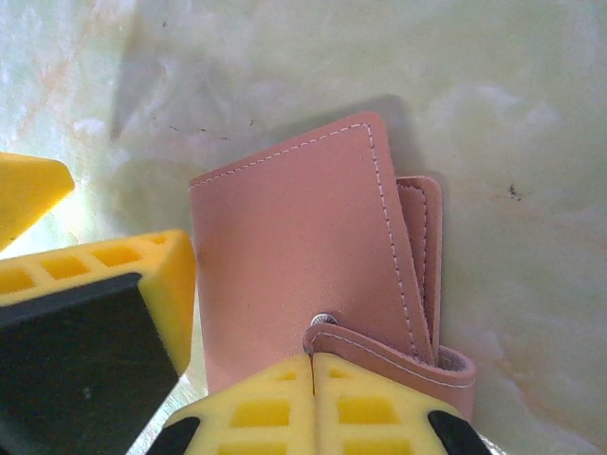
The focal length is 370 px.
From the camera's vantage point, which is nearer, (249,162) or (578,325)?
(578,325)

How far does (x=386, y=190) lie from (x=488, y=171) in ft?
0.077

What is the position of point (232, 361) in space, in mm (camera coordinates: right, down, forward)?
(-25, 45, 124)

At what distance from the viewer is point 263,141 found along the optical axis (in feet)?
0.393

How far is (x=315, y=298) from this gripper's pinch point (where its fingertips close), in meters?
0.020

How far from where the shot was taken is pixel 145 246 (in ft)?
0.323

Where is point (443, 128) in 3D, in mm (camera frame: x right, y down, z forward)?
(33, -24, 89)

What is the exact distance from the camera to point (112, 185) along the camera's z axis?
17.3 cm

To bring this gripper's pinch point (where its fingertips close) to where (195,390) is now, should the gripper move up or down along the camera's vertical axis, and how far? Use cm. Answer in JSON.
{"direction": "down", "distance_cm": 3.0}

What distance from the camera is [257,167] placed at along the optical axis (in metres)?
0.114

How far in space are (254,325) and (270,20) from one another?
0.096 metres

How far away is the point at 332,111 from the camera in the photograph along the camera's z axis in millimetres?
105

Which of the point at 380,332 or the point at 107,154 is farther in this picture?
the point at 107,154

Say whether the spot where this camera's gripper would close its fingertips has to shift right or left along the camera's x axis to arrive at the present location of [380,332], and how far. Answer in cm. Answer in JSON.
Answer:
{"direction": "right", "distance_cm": 1.7}

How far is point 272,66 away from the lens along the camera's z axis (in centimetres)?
11.5

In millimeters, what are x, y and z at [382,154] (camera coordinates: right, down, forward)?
(19, -18, 92)

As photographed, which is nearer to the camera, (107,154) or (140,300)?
(140,300)

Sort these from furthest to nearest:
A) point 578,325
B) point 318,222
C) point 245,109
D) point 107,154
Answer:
point 107,154
point 245,109
point 318,222
point 578,325

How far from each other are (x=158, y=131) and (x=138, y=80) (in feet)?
0.084

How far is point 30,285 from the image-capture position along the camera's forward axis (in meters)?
0.077

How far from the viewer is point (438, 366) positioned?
90mm

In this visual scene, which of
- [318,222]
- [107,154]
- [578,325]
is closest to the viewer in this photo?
[578,325]

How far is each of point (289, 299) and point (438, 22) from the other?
0.268 feet

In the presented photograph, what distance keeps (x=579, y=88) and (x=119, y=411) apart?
12.2 centimetres

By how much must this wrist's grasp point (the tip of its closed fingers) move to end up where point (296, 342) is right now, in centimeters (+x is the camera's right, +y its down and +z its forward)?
(-0.5, -0.3, 1.5)

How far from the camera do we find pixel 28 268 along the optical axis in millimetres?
78

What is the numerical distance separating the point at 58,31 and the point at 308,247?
0.617 ft
